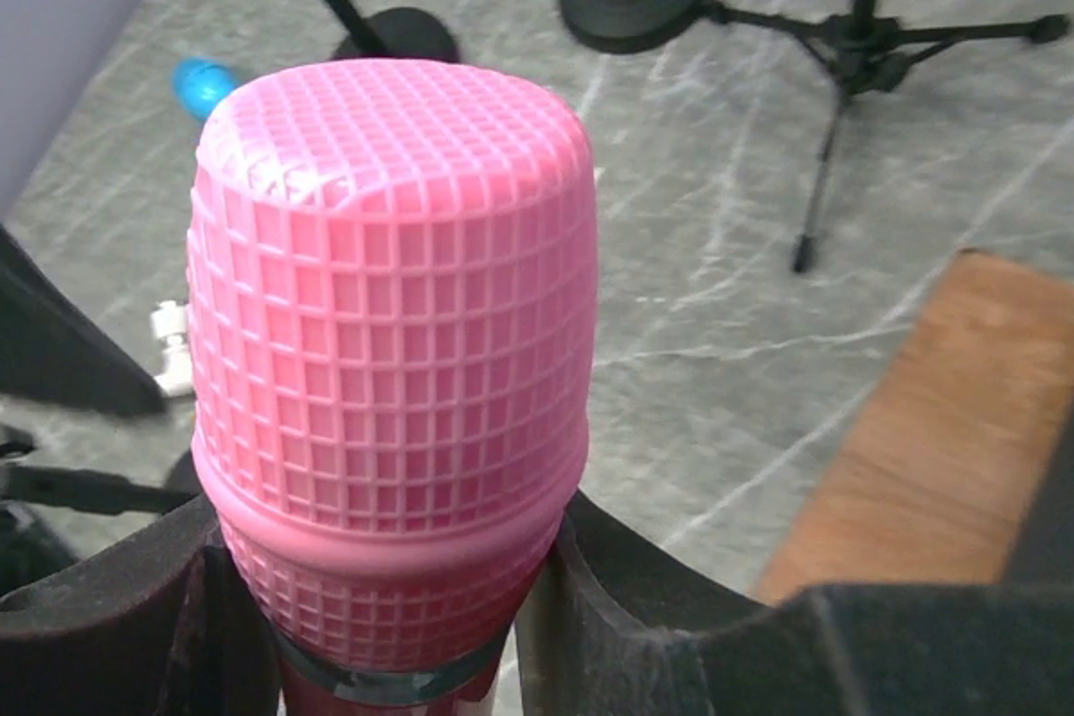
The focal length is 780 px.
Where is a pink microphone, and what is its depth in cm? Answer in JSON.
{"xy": [391, 232], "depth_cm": 6.1}
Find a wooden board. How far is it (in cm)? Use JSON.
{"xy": [911, 517], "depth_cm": 39.3}
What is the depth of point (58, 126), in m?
0.786
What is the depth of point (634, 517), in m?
0.455
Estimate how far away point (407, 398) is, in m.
0.068
